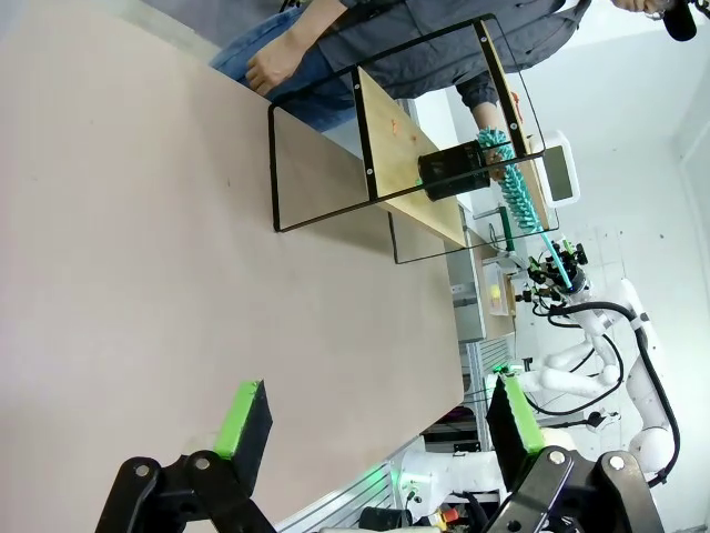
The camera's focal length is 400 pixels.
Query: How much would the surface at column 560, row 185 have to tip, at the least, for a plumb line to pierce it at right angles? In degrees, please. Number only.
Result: 79
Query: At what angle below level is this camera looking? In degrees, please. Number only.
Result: 29
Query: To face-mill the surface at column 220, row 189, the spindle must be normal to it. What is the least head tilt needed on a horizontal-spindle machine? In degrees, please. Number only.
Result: 90
